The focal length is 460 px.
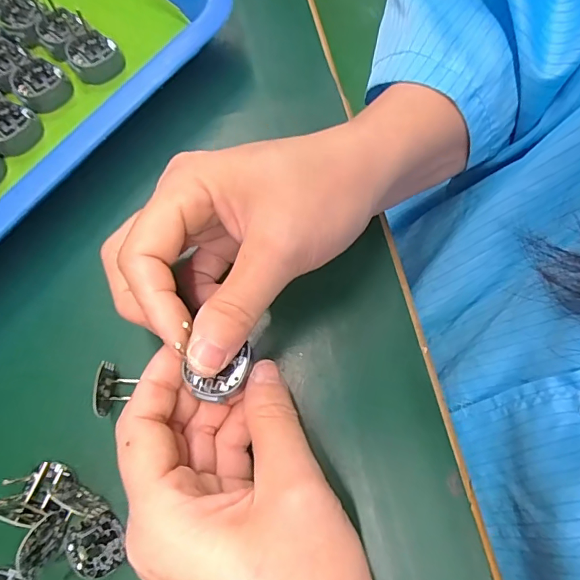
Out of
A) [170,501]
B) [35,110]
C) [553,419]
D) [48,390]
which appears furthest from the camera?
[35,110]

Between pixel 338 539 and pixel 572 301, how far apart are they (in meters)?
0.123

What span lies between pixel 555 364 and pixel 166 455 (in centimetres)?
15.0

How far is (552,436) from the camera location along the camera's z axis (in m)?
0.170

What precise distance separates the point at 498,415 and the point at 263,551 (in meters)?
0.129

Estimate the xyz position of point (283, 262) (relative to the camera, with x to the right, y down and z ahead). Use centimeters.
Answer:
(-0.2, -1.0, 16.3)

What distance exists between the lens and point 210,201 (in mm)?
170

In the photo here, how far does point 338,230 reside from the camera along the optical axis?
17.1cm

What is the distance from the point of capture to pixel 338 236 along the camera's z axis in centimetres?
17.2

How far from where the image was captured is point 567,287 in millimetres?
176

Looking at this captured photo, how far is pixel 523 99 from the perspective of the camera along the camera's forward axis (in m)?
0.215

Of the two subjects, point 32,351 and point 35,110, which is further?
point 35,110

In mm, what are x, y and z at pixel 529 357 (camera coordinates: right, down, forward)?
(103, 29, 195)

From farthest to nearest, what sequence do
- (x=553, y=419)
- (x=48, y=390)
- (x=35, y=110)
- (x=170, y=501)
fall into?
(x=35, y=110) → (x=48, y=390) → (x=553, y=419) → (x=170, y=501)

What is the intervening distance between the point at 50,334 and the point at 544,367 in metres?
0.226

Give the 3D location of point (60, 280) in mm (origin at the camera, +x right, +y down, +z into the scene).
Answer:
(-115, -5, 234)

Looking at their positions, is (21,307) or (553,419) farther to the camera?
(21,307)

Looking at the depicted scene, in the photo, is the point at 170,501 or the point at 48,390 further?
the point at 48,390

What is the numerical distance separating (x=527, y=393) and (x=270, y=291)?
0.117 meters

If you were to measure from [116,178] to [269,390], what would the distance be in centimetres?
14.6

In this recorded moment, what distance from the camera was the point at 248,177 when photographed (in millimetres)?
168

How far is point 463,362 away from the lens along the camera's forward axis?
22.8 cm

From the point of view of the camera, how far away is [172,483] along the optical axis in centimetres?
14.2
